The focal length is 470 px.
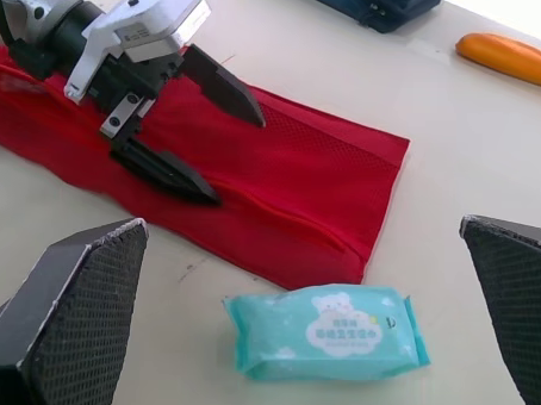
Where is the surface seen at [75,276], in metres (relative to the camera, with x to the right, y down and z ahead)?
(-0.029, 0.011, 0.067)

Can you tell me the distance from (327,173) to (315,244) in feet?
0.252

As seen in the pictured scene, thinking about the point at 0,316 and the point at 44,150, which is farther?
the point at 44,150

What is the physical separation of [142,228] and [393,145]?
320 mm

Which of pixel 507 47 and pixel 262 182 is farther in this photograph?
pixel 507 47

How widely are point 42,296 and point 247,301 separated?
170 millimetres

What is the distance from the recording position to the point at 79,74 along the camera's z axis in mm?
262

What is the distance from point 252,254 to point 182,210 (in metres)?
0.052

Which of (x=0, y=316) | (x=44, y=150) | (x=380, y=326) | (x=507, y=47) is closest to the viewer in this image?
(x=0, y=316)

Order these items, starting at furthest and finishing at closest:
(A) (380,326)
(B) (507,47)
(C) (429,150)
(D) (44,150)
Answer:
1. (B) (507,47)
2. (C) (429,150)
3. (D) (44,150)
4. (A) (380,326)

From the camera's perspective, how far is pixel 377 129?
0.400 meters

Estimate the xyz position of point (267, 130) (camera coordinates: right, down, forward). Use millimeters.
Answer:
(-3, -56, 362)

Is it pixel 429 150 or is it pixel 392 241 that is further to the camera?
pixel 429 150

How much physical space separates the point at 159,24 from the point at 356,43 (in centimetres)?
33.8

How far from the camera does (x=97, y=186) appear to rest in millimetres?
287

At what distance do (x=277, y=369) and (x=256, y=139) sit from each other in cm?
18.3

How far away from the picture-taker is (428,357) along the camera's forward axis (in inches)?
9.45

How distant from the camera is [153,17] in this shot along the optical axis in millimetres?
233

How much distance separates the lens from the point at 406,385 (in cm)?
23.1

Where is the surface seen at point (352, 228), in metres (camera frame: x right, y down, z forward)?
(0.053, 0.017, 0.305)

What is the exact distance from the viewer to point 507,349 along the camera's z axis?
8.7 cm

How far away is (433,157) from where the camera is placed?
388mm

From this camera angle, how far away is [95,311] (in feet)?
0.238
